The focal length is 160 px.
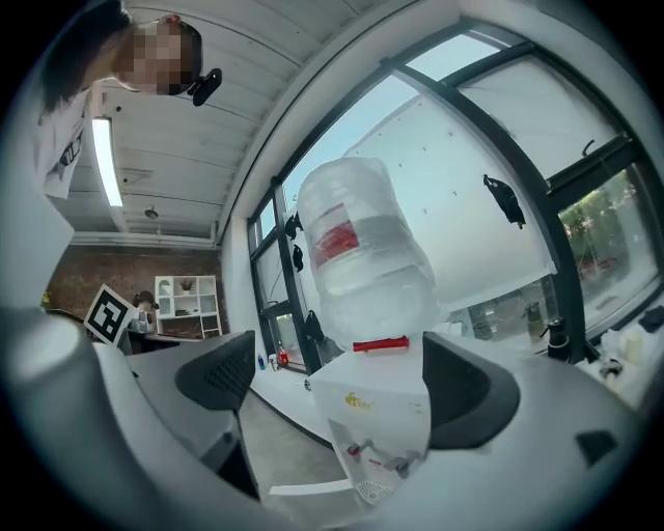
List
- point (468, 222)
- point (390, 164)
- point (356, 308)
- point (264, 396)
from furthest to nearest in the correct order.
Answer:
point (264, 396), point (390, 164), point (468, 222), point (356, 308)

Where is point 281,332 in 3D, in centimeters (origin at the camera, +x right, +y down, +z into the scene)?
(-66.4, 90.3, 181.2)

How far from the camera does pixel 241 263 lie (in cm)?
212.3

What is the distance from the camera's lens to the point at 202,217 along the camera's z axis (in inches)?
91.97

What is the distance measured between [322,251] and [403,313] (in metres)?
0.20

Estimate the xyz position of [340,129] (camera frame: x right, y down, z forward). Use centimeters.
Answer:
(5.7, -118.7, 116.6)

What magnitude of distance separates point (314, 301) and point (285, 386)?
0.86 meters

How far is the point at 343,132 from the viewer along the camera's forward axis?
114.1 cm

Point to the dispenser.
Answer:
[376, 419]

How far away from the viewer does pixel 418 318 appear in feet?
0.82

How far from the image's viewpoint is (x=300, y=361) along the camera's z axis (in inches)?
60.60

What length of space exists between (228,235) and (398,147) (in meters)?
2.69

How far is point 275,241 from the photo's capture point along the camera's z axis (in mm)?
1797

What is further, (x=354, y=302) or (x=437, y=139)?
(x=437, y=139)

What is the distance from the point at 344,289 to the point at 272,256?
1720mm

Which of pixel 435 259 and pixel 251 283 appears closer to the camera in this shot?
pixel 435 259

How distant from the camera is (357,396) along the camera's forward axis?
21.0 centimetres

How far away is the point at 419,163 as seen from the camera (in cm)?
73.1
